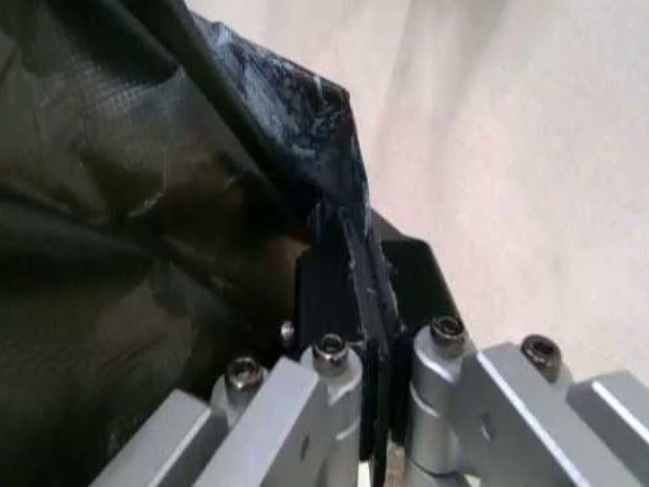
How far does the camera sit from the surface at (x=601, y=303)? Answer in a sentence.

The surface at (x=601, y=303) lies at roughly 34.0 cm from the camera.

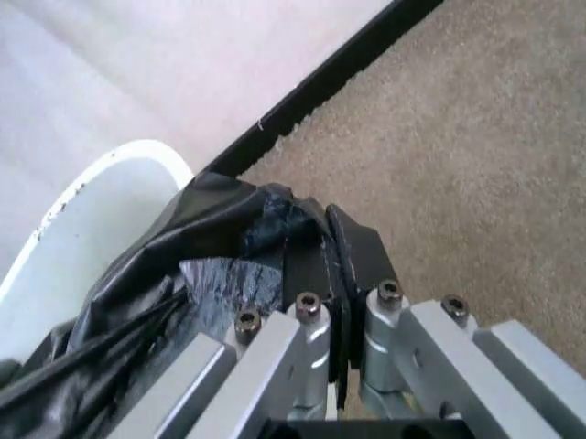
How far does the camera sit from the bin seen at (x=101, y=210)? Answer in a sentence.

The bin seen at (x=101, y=210) lies at roughly 27.4 cm from the camera.

